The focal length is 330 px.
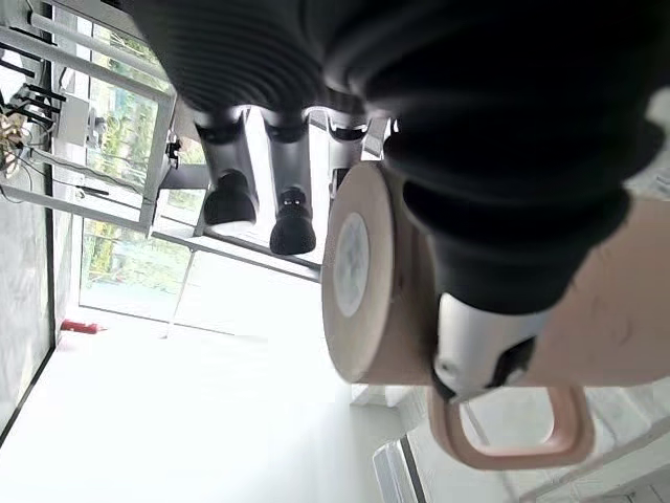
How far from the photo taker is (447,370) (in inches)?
3.46

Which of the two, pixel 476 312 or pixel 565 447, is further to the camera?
pixel 565 447

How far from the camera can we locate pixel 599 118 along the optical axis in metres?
0.045

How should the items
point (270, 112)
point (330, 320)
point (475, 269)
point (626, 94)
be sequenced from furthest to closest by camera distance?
point (330, 320)
point (270, 112)
point (475, 269)
point (626, 94)

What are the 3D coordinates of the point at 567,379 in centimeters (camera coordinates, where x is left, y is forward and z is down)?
(-8.0, 11.6, 3.9)

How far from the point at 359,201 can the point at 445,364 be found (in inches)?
2.12

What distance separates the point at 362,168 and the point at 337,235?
0.093ft

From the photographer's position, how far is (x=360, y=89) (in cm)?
6.2

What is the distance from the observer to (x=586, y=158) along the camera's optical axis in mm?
47

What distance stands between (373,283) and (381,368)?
0.027m

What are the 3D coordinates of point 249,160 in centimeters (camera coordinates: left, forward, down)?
(3.4, 11.9, -4.0)

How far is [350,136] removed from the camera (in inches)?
5.11

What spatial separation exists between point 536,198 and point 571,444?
11.9 centimetres

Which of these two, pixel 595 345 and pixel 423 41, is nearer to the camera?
pixel 423 41

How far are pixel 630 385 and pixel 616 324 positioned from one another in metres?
0.027

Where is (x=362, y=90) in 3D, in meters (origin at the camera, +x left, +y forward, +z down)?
(-0.004, 0.062, -0.034)

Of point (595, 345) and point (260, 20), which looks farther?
point (595, 345)

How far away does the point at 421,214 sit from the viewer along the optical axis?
0.065 meters

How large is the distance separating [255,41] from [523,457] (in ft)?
0.490

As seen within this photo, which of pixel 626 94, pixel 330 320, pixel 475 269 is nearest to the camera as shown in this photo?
pixel 626 94

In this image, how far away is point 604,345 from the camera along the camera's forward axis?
0.366ft

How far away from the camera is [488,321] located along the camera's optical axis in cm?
7.1

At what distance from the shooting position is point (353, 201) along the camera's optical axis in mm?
106
